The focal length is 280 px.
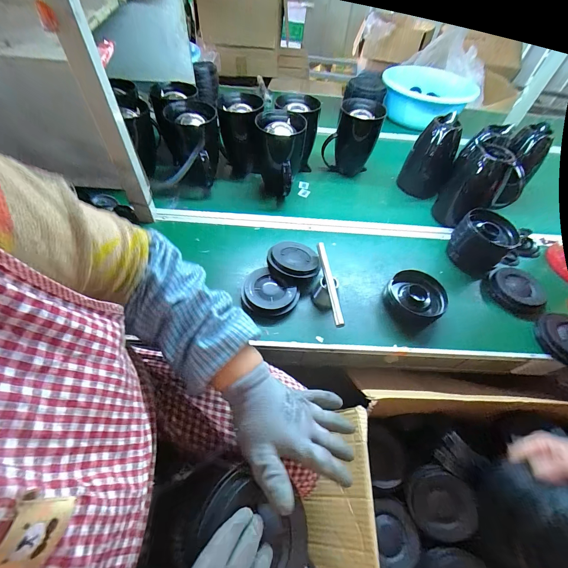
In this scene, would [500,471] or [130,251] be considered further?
[500,471]

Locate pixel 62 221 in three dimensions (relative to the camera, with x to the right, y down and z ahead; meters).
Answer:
(-0.183, -0.052, 0.232)

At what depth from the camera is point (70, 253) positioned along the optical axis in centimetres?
23.5

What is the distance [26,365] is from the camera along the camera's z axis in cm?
17.9

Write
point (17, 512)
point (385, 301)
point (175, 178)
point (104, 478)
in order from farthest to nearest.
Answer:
point (175, 178) → point (385, 301) → point (104, 478) → point (17, 512)

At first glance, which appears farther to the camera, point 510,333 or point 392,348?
point 510,333

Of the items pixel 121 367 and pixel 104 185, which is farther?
pixel 104 185

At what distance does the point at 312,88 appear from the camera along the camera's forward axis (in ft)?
6.231

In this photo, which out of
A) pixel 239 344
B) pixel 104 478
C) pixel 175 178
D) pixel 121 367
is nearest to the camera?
pixel 104 478

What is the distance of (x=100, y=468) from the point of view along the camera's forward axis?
20.9 cm

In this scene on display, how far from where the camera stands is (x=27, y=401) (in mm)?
175

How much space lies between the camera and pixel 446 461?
0.533m

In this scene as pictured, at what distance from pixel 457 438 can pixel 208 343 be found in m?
0.534

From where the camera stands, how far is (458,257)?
749mm

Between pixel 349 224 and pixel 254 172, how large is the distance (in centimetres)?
36.3

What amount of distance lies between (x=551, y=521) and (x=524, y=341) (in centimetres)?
44.0

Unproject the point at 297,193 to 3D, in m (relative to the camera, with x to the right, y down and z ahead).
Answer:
(0.039, -0.269, 0.838)

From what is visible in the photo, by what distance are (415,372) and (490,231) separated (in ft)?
1.266

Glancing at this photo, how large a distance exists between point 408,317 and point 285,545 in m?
0.457

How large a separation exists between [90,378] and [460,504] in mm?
637

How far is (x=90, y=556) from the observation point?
0.577 ft

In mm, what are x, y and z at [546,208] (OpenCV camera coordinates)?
(918, -266, 985)

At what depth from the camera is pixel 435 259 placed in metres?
0.746
